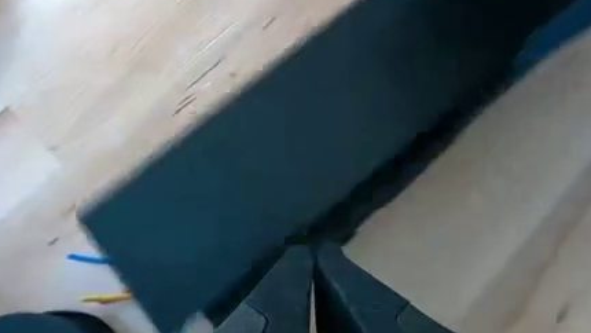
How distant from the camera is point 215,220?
131 mm

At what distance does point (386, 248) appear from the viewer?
8.02 inches

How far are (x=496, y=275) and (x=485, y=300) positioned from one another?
13mm

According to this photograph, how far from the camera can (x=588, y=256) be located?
0.210 m

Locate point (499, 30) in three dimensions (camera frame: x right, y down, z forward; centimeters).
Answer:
(6.6, -4.4, 15.2)

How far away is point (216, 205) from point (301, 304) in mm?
66

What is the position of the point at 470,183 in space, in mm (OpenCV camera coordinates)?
(83, 8, 217)

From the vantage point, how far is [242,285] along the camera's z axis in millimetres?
128

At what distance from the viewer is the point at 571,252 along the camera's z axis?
21.0cm

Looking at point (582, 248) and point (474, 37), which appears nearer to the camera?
point (474, 37)

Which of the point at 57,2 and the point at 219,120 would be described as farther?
the point at 57,2

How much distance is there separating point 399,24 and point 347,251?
0.099 meters

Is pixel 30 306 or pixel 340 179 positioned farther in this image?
pixel 30 306

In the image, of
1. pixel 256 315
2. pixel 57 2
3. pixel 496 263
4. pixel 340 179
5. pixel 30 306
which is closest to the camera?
pixel 256 315

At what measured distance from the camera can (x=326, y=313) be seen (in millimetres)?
85

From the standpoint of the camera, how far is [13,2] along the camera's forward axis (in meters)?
0.229

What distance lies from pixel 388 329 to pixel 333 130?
3.36 inches

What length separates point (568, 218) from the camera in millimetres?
215

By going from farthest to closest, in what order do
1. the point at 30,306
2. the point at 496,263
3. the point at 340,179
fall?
the point at 496,263 > the point at 30,306 > the point at 340,179

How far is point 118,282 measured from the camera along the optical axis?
0.190m

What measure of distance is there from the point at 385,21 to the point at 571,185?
0.443ft

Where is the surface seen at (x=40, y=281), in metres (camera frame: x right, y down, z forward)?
(-0.114, 0.051, 0.188)

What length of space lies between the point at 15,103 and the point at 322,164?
166mm
